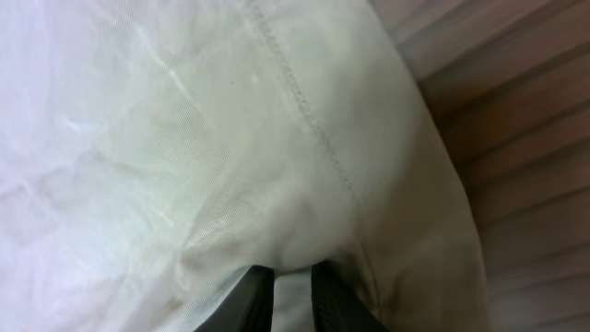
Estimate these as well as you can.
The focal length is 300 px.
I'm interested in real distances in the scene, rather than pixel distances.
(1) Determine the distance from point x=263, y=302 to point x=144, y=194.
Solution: Approximately 6.4 cm.
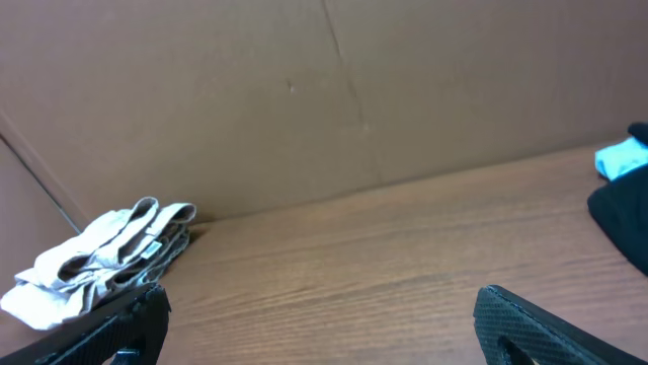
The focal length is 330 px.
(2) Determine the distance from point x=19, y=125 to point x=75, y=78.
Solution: Approximately 24.7 cm.
